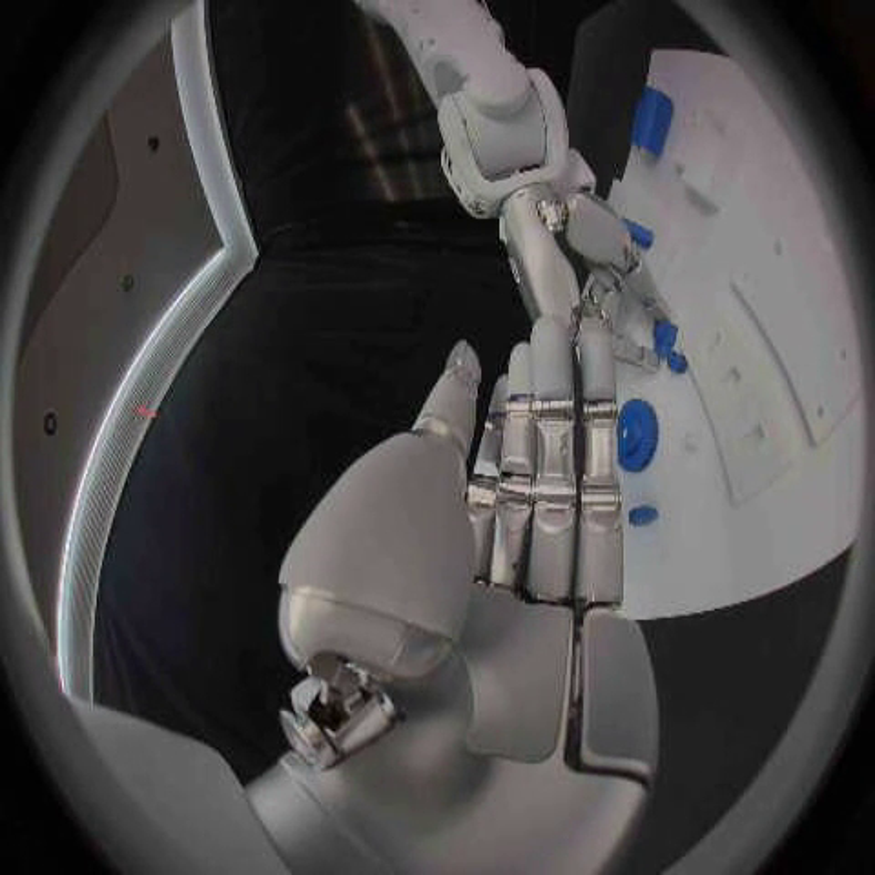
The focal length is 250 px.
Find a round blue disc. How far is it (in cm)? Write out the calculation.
Position in the image: (637, 436)
Edges: (638, 400), (638, 471)
Span in pixels = 471 − 400 = 71 px
Actual span ≈ 6.0 cm
Distance = focal length × actual span / span in pixels = 250 × 6.0 / 71 = 21.1 cm
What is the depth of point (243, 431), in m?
0.80
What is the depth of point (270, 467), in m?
0.74
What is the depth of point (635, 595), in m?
0.18
